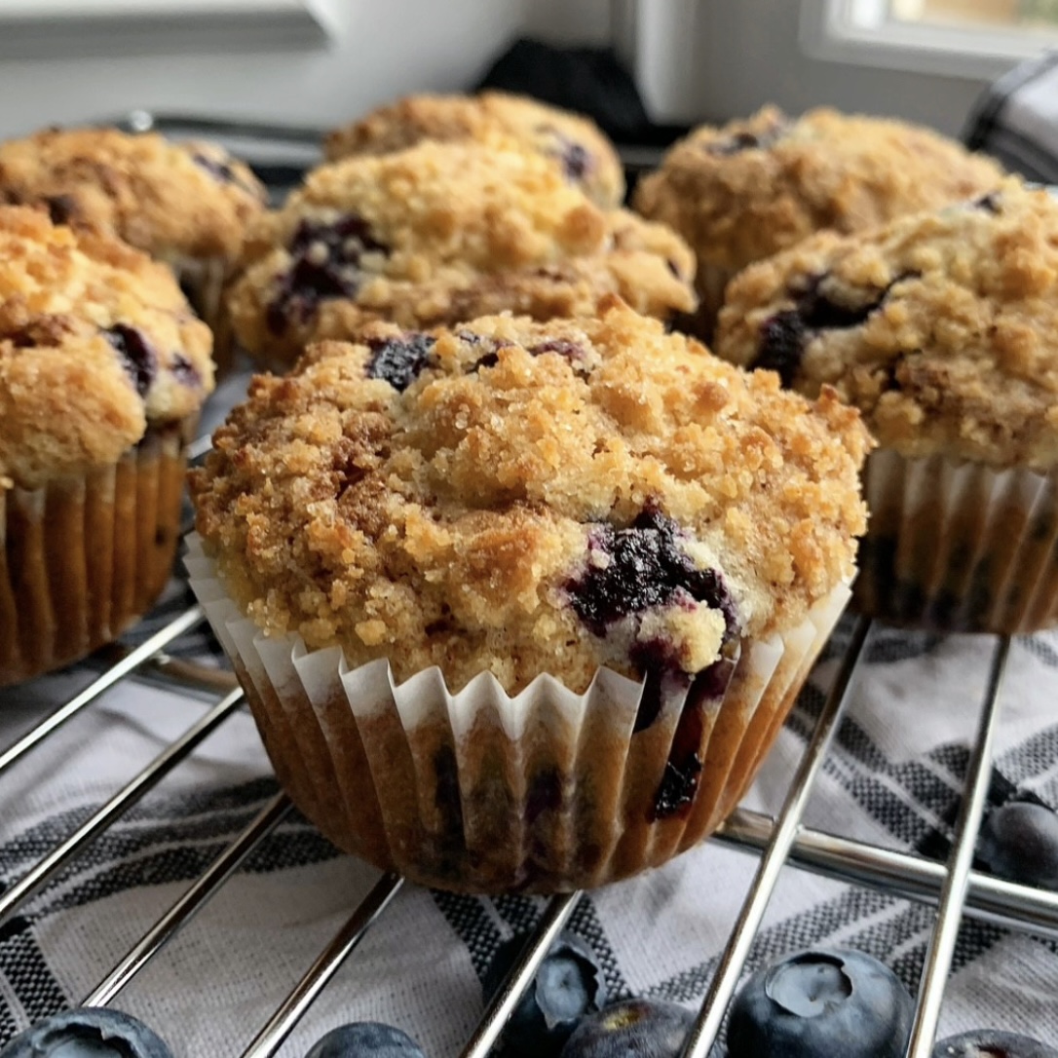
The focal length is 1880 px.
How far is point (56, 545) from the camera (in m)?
0.239
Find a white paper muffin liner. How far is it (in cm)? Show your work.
Position in the image: (508, 752)
Opposite edges: (265, 741), (757, 763)
Size in the image = √((757 - 265)² + (763 - 741)²) = 492 px
Physical size ≈ 5.3 cm
Depth = focal length · physical size / size in the image = 1880 · 5.3 / 492 = 20.3 cm
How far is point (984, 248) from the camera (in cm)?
24.1
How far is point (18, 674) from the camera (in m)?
0.243
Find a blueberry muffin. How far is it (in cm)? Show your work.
Position in the image: (521, 585)
Opposite edges: (215, 623), (855, 548)
Size in the image = √((855 - 215)² + (623 - 548)²) = 644 px
Physical size ≈ 6.9 cm
Depth = focal length · physical size / size in the image = 1880 · 6.9 / 644 = 20.1 cm
